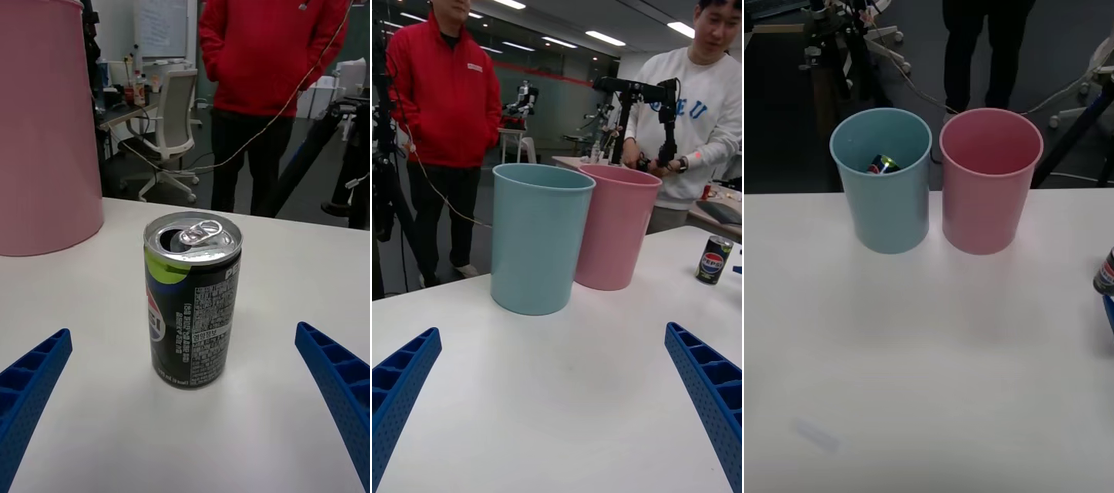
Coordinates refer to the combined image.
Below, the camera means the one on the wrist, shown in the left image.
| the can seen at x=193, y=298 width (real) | 0.049 m |
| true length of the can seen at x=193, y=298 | 0.114 m |
